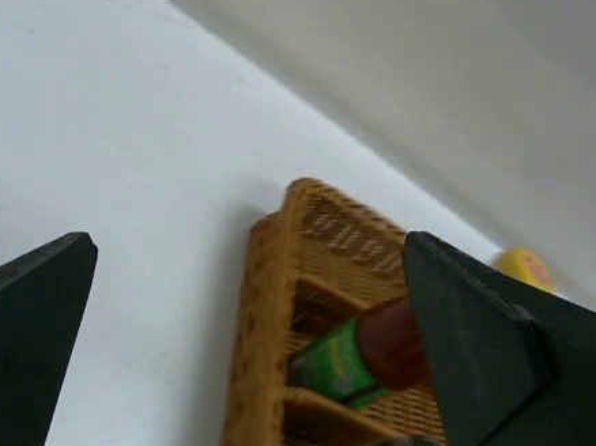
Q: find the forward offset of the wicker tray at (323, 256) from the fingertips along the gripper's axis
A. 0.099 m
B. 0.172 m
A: B
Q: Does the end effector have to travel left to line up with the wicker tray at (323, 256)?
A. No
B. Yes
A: A
